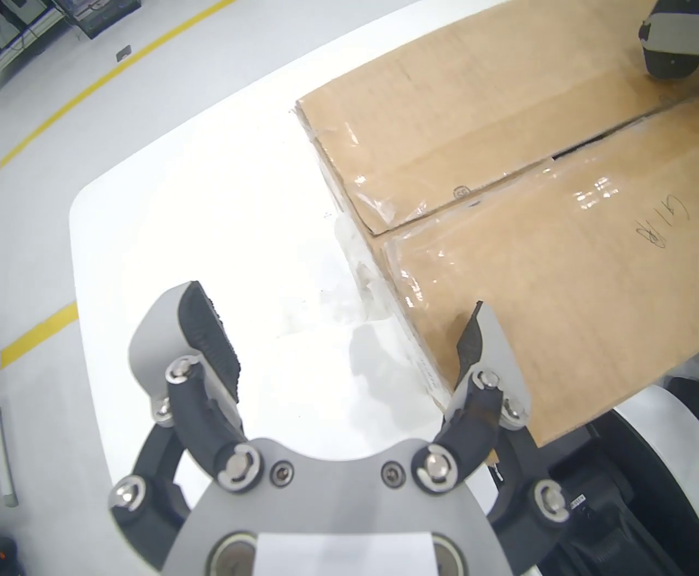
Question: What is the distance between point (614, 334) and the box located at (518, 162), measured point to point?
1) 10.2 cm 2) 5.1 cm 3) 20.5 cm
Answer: 1)

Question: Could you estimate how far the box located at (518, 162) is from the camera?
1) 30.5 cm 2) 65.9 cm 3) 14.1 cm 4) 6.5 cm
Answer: 3)

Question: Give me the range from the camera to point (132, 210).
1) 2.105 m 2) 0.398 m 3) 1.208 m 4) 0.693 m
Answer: 2)

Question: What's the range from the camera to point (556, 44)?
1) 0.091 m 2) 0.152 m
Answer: 2)

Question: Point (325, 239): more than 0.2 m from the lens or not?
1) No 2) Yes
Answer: 2)

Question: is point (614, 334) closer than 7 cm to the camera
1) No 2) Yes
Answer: 1)

